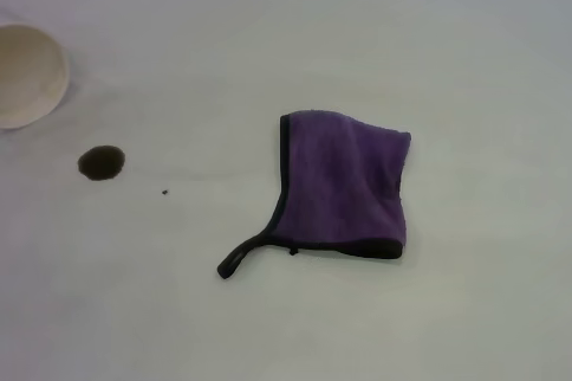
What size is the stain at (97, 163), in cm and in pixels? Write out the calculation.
Actual size ≈ 3.6 cm
Opposite edges: (78, 163), (123, 163)
Size in pixels = 123 − 78 = 45 px
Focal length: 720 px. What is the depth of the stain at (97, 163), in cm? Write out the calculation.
Distance = focal length × actual size ÷ size in pixels = 720 × 3.6 ÷ 45 = 57.6 cm
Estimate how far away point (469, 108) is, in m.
0.63
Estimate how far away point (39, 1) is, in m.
0.68
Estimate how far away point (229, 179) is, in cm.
58.1
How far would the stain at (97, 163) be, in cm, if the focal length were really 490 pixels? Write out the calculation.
Distance = focal length × actual size ÷ size in pixels = 490 × 3.6 ÷ 45 = 39.2 cm
